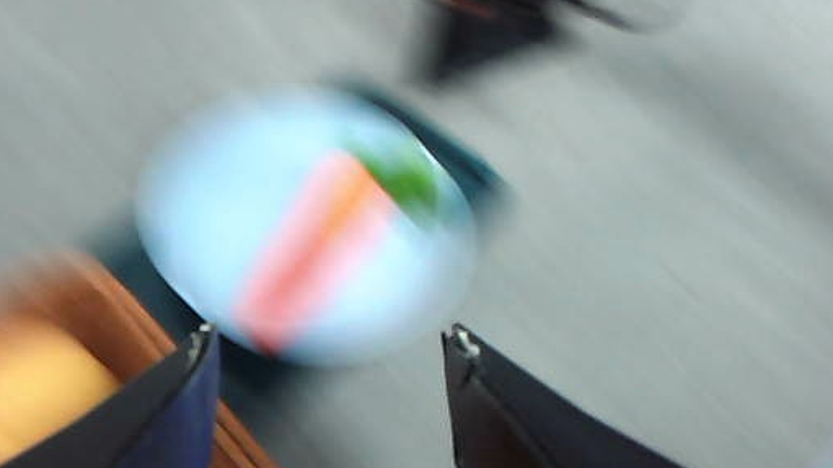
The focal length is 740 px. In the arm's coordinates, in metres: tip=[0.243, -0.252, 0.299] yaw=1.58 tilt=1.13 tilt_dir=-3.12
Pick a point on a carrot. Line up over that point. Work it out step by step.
Carrot: at (313, 243)
Spot straight below the gripper: below the picture
Offset right in the picture ~ -0.018 m
Offset up in the picture ~ 0.254 m
Picture right, in the arm's axes = (cos(yaw), sin(yaw)) = (cos(1.58), sin(1.58)) = (-0.009, 1.000)
Picture up, in the arm's axes = (-sin(yaw), cos(yaw)) = (-1.000, -0.009)
Move = offset right * picture right + offset up * picture up = -0.018 * (-0.009, 1.000) + 0.254 * (-1.000, -0.009) = (-0.254, -0.020) m
Target = tip + move = (0.243, -0.252) + (-0.254, -0.020) = (-0.011, -0.272) m
Distance to move = sqrt((-0.254)**2 + (-0.020)**2) = 0.255 m
Lined up to begin with (within 0.02 m)? 0.255 >= 0.02, so no
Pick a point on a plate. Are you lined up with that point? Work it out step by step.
Plate: at (201, 219)
Spot straight below the gripper: below the picture
Offset right in the picture ~ -0.095 m
Offset up in the picture ~ 0.276 m
Picture right, in the arm's axes = (cos(yaw), sin(yaw)) = (cos(1.58), sin(1.58)) = (-0.009, 1.000)
Picture up, in the arm's axes = (-sin(yaw), cos(yaw)) = (-1.000, -0.009)
Move = offset right * picture right + offset up * picture up = -0.095 * (-0.009, 1.000) + 0.276 * (-1.000, -0.009) = (-0.275, -0.097) m
Target = tip + move = (0.243, -0.252) + (-0.275, -0.097) = (-0.032, -0.349) m
Distance to move = sqrt((-0.275)**2 + (-0.097)**2) = 0.292 m
Lined up (within 0.02 m)? 0.292 >= 0.02, so no
